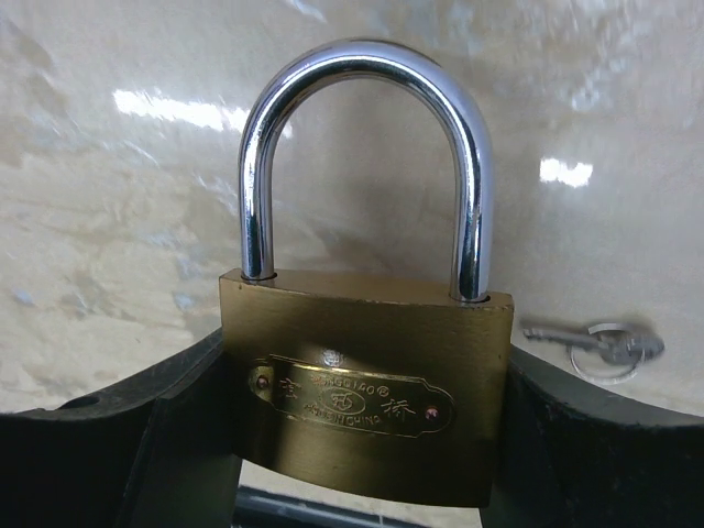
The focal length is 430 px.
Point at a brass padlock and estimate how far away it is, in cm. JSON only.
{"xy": [370, 376], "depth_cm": 9.3}
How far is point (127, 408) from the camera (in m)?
0.067
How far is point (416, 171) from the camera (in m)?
0.125
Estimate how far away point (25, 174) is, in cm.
14.7
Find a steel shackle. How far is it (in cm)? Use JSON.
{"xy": [338, 61], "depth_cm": 8.3}
